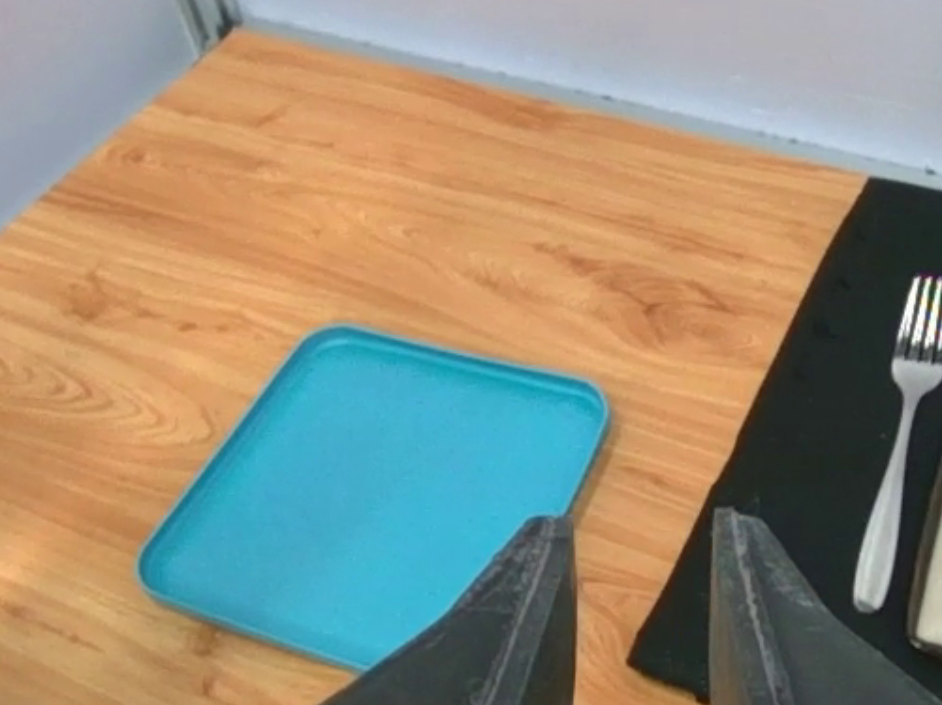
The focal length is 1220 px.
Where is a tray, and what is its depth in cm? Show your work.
Location: (410, 444)
Opposite edges: (270, 640), (484, 359)
Apparent size = √((484 − 270)² + (640 − 359)²) = 353 px
Physical size ≈ 18.4 cm
Depth = focal length × physical size / apparent size = 1220 × 18.4 / 353 = 63.6 cm
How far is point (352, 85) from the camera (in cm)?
84.5
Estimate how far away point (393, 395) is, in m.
0.648
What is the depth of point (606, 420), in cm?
61.7
